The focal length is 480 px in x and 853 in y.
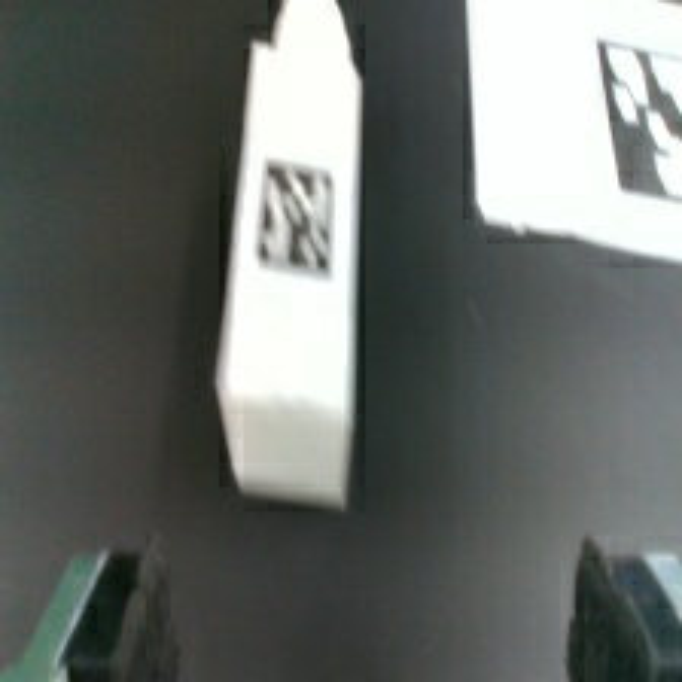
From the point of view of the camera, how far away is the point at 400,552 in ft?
0.432

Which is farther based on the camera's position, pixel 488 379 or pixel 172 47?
pixel 172 47

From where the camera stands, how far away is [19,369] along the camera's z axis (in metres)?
0.139

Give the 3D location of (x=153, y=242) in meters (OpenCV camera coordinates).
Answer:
(-0.062, -0.017, 0.155)

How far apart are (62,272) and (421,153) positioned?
0.395ft

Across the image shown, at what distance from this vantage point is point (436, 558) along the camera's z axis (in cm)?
13.2

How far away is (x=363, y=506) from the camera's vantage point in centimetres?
13.5

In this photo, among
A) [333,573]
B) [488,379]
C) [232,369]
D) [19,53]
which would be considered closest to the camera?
[232,369]

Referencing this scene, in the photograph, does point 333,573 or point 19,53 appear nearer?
point 333,573

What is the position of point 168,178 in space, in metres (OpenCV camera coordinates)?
(-0.060, -0.030, 0.162)

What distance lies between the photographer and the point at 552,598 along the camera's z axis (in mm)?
131

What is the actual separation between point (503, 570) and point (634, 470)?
0.152 feet

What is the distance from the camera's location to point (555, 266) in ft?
0.535

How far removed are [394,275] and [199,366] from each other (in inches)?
2.50

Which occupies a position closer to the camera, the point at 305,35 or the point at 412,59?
the point at 305,35

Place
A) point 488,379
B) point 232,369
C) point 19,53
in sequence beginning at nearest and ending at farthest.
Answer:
point 232,369 → point 488,379 → point 19,53

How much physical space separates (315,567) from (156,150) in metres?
0.098

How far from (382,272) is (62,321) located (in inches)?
3.86

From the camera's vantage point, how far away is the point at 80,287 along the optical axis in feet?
0.487

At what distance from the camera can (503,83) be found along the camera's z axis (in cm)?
18.7

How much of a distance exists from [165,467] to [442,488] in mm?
78

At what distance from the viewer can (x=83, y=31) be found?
0.587 ft

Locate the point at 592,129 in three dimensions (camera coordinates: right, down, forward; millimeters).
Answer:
(93, -44, 183)
